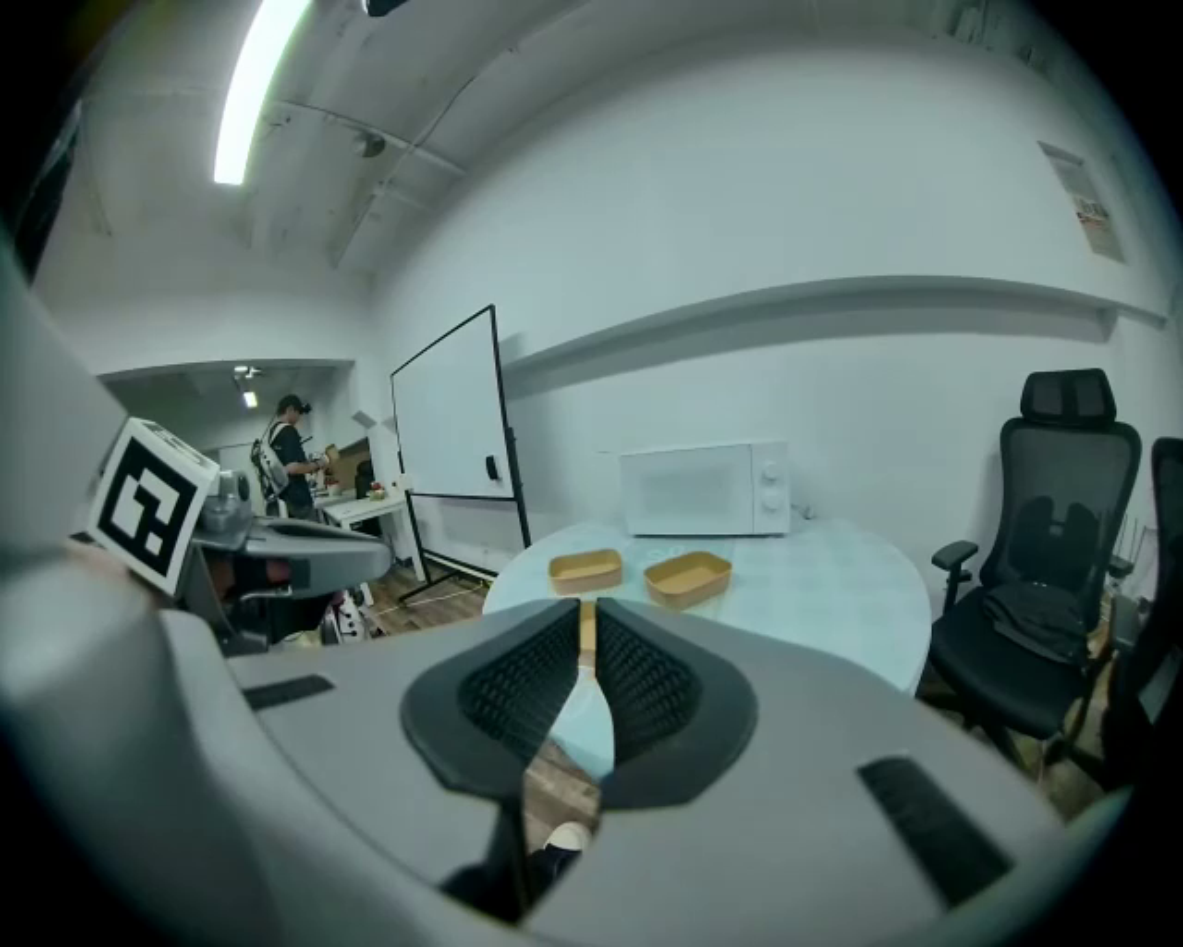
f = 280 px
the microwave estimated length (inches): 17.5
